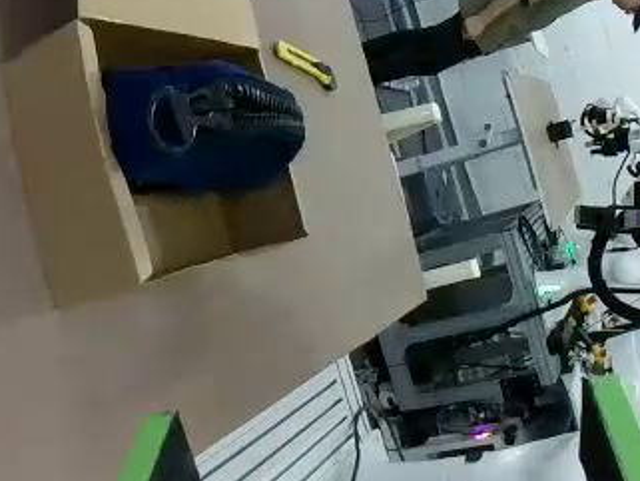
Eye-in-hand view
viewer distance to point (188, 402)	59.2 centimetres
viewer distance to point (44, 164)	47.2 centimetres
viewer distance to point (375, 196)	105.3 centimetres
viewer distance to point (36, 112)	46.9 centimetres
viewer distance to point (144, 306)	57.1 centimetres
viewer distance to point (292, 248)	80.4 centimetres
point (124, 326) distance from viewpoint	54.8 centimetres
